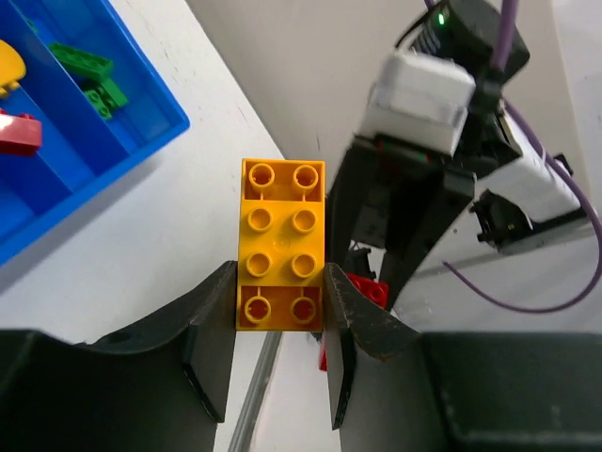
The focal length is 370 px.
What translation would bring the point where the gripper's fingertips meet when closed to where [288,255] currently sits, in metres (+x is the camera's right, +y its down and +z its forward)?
(0.003, -0.008, -0.018)

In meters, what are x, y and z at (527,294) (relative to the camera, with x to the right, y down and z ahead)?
(0.681, 0.188, 1.067)

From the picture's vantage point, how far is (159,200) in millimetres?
469

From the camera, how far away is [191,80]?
616mm

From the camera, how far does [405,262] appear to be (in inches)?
9.49

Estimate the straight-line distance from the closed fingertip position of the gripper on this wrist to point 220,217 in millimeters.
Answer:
431

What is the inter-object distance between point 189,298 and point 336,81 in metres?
0.787

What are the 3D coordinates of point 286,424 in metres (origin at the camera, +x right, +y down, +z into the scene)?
(-0.011, 0.284, 0.536)

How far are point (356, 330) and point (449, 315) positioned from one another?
1239 millimetres

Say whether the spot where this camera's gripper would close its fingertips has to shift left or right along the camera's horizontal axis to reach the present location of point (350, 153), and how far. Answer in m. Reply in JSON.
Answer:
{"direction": "right", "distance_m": 0.038}

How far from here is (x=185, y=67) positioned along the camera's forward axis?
614 millimetres

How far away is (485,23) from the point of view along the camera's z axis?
226 millimetres

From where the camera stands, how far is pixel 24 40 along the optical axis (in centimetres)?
32.6

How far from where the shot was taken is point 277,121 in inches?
34.85

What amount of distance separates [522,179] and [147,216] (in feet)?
1.384

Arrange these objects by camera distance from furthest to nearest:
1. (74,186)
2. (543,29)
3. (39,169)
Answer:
1. (543,29)
2. (74,186)
3. (39,169)

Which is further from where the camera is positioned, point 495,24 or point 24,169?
point 24,169

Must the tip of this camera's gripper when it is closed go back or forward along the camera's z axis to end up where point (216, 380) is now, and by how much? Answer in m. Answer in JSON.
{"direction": "back", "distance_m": 0.045}

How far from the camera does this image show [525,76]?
2.323 ft

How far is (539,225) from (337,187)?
373 millimetres

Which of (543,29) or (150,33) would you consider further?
(543,29)

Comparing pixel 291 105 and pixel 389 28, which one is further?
pixel 291 105

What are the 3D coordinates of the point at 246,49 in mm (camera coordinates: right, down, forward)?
(-103, -394, 804)

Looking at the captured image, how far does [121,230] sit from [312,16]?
0.588 meters

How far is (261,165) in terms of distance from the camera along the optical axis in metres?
0.132

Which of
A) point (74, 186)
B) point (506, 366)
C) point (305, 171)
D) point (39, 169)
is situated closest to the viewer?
point (506, 366)

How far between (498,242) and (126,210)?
0.481 meters
